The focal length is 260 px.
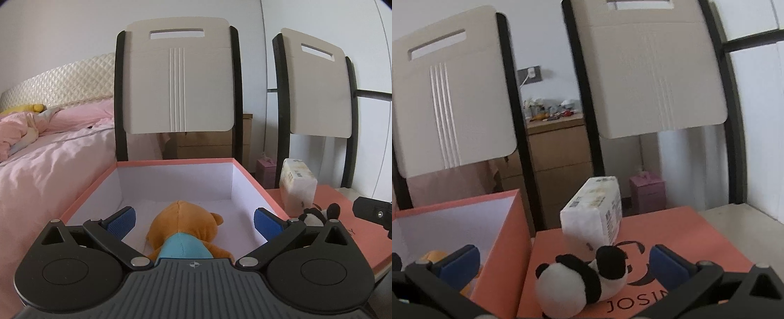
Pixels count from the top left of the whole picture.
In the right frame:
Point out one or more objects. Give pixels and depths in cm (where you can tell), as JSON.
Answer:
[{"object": "pale table", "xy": [781, 257], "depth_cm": 30.8}, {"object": "box", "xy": [515, 236]}, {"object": "panda plush", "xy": [581, 281], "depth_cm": 24.6}, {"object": "white tissue pack", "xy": [595, 209], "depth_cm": 32.0}, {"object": "wooden dresser", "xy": [557, 155], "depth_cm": 98.9}, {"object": "flat salmon lid", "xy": [694, 239], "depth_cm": 36.5}]

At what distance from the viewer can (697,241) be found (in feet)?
1.18

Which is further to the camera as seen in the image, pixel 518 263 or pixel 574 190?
pixel 574 190

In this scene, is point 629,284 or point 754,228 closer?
point 629,284

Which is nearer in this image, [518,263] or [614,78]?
[518,263]

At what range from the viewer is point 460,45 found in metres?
0.47

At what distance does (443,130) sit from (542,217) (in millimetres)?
280

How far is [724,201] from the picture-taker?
66.3 centimetres

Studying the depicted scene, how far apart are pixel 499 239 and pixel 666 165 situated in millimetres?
957

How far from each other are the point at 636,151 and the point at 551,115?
52.0cm

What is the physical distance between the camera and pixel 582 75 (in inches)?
18.97

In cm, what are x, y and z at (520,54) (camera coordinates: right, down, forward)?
(-34.8, -57.5, 130.5)

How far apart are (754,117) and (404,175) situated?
783 millimetres

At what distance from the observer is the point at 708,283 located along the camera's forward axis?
2.76 inches

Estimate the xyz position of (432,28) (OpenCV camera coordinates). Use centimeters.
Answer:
(-34.3, -31.1, 46.5)

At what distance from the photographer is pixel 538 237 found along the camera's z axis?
457 mm

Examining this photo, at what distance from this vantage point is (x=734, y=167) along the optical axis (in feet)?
1.74

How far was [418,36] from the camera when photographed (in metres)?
0.46
